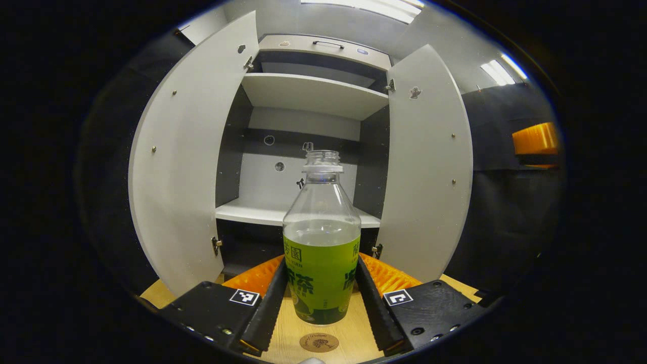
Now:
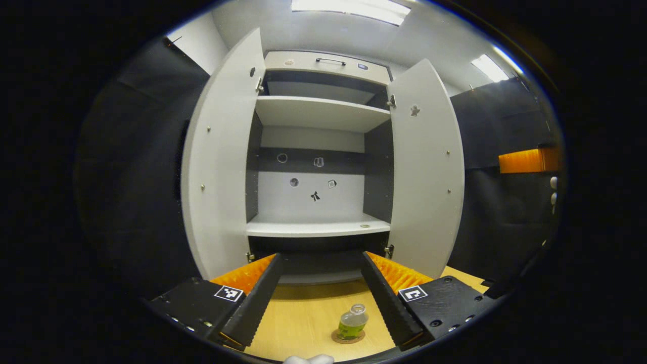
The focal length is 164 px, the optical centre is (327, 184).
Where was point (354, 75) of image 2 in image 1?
[352, 58]
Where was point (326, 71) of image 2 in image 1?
[322, 52]
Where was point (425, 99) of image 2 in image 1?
[427, 81]
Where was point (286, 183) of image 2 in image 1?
[271, 167]
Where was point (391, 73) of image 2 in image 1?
[393, 60]
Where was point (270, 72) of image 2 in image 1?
[264, 52]
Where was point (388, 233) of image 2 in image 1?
[377, 230]
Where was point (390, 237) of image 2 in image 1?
[379, 235]
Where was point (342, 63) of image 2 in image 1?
[341, 47]
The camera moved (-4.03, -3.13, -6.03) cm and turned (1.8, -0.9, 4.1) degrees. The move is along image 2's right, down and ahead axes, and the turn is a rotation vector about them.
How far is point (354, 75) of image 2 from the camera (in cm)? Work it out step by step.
Same point in image 1: (352, 58)
Lens distortion: too large to triangulate
Depth ≈ 45.6 cm
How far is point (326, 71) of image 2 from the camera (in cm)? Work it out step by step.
Same point in image 1: (322, 52)
Lens distortion: too large to triangulate
Depth ≈ 43.3 cm
